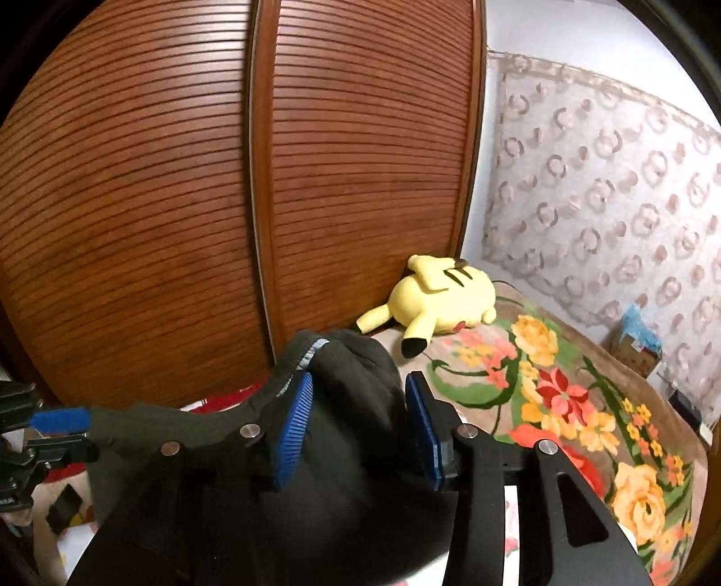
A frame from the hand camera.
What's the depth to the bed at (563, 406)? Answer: 578 mm
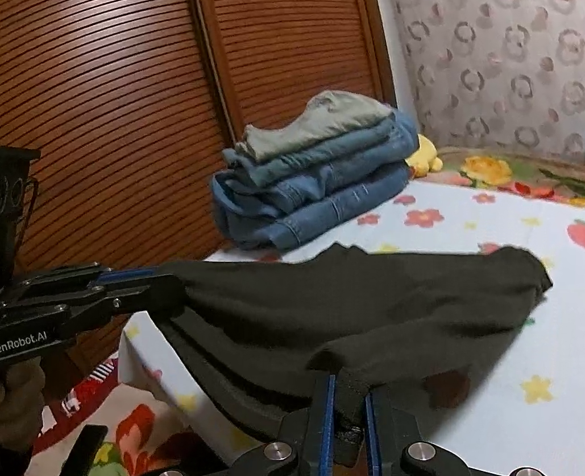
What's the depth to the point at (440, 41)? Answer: 1808 mm
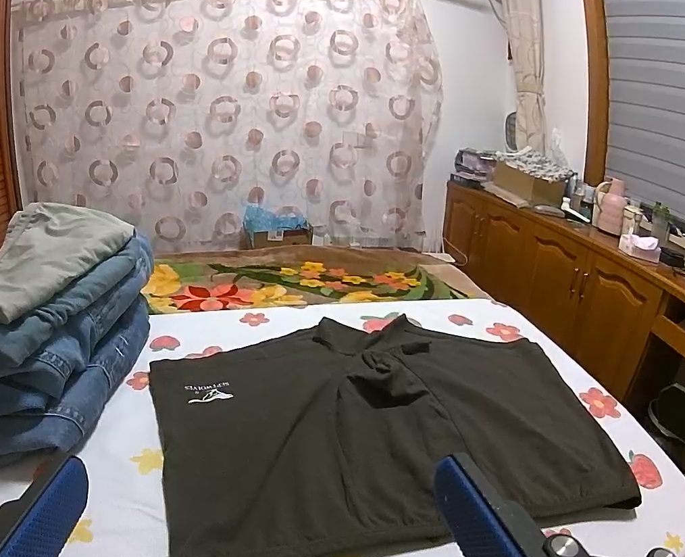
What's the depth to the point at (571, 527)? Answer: 237 mm
